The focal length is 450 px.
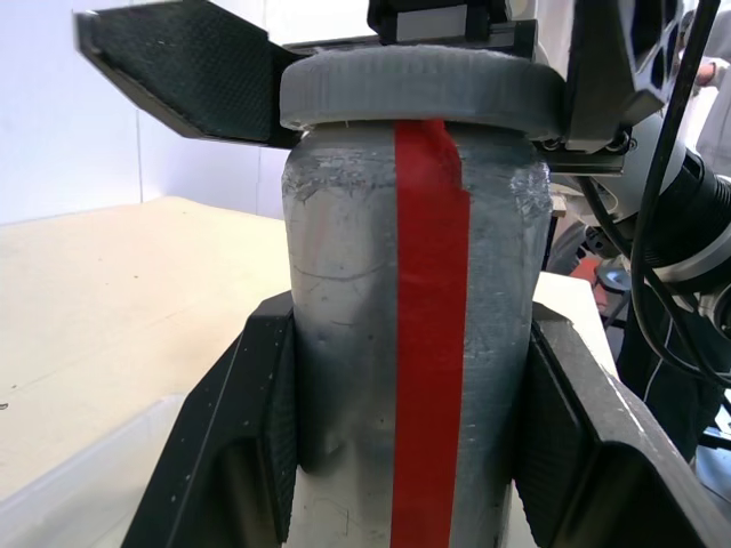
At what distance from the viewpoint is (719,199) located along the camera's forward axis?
0.713ft

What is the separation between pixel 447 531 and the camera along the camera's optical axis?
0.234 ft

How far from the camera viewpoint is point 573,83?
64 millimetres

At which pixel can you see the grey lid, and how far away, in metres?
(423,98), 0.060 metres

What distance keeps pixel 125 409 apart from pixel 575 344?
0.277 m

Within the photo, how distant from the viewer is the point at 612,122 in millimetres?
67

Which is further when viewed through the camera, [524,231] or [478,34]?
[478,34]

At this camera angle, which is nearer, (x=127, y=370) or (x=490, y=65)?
(x=490, y=65)

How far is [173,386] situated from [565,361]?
0.287 metres

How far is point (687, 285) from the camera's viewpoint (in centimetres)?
24.4

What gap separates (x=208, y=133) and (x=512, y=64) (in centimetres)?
4.7

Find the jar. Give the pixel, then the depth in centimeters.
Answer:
(411, 331), 6.5 centimeters

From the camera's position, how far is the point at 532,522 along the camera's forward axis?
69 millimetres

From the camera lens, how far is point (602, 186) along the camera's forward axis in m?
0.216

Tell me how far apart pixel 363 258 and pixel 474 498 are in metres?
0.043

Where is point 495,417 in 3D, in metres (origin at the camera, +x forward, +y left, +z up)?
(0.070, -0.020, -0.022)

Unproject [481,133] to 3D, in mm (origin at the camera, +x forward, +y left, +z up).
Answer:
(64, -17, 21)

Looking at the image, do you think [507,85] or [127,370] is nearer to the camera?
[507,85]

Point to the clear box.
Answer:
(81,473)

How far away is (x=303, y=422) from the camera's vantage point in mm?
77
